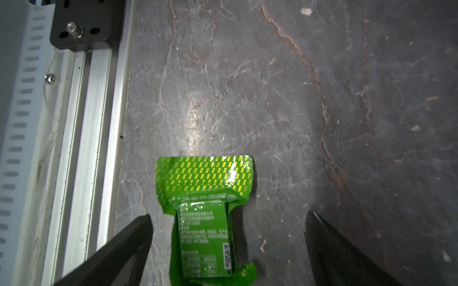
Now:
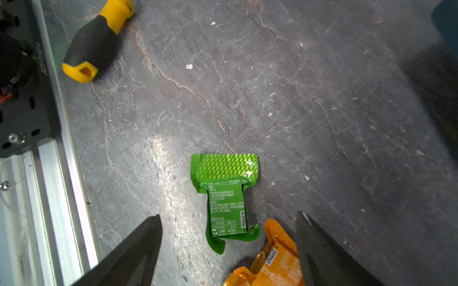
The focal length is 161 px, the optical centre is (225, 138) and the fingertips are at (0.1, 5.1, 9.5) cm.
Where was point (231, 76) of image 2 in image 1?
[369, 45]
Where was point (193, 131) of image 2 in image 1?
[280, 104]
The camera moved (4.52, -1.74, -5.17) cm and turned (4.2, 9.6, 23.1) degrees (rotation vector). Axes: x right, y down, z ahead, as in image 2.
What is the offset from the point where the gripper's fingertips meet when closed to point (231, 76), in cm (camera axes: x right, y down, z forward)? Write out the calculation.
Same point in image 1: (369, 45)
Lens distortion: small
With the camera's turn undone = (369, 45) rotated by (-4.2, -9.6, -23.1) degrees = (285, 32)
Disparity in x = 285 - 231 = 54 px
Pixels from centre = 285 - 225 = 60 px
Depth = (focal length × move right - pixels from centre × move ahead) / disparity = (161 × 4.52 - 60 × (-5.17)) / 54 = (727.72 - (-310.2)) / 54 = 1037.92 / 54 = 19.2 cm
Right of the camera ≈ 0.7 cm
Down from the camera ≈ -7.0 cm
From the fingertips = (right, down, depth) - fingertips = (0.7, -7.0, 19.2) - (0.1, 5.1, 9.5) = (0.6, -12.1, 9.7) cm
Between the fingers? no
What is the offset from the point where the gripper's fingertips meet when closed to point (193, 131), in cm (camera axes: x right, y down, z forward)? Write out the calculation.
Same point in image 1: (280, 104)
Lens distortion: small
With the camera's turn undone = (280, 104) rotated by (-4.2, -9.6, -23.1) degrees = (237, 104)
Disparity in x = 237 - 193 = 44 px
Pixels from centre = 237 - 225 = 12 px
Depth = (focal length × move right - pixels from centre × move ahead) / disparity = (161 × 4.52 - 12 × (-5.17)) / 44 = (727.72 - (-62.04)) / 44 = 789.76 / 44 = 17.9 cm
Right of the camera = (x - centre x) × depth / focal length = (193 - 225) × 17.9 / 161 = -3.6 cm
Down from the camera = (y - centre y) × depth / focal length = (131 - 138) × 17.9 / 161 = -0.8 cm
From the fingertips = (right, down, depth) - fingertips = (-3.6, -0.8, 17.9) - (0.1, 5.1, 9.5) = (-3.7, -5.9, 8.4) cm
Between the fingers? no
